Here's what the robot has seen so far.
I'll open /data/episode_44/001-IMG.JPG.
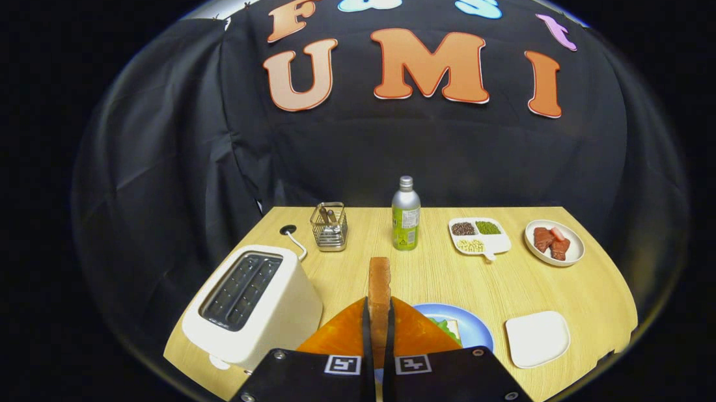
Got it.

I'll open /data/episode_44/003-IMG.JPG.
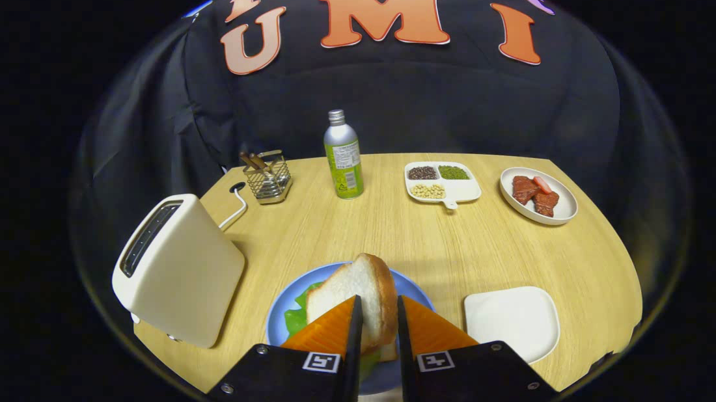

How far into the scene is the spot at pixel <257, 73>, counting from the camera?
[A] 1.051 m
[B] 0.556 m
B
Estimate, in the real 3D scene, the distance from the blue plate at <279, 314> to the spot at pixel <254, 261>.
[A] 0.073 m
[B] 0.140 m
B
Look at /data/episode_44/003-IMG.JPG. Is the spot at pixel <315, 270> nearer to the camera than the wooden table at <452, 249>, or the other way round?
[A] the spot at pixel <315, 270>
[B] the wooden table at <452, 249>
A
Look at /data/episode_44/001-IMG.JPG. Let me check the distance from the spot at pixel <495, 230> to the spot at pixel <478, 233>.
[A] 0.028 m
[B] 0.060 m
B
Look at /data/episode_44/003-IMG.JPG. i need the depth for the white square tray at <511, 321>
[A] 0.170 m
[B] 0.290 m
A
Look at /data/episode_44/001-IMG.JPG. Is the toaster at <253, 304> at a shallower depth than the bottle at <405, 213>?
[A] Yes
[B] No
A
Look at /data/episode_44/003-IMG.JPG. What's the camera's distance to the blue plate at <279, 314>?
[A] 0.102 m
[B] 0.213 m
B
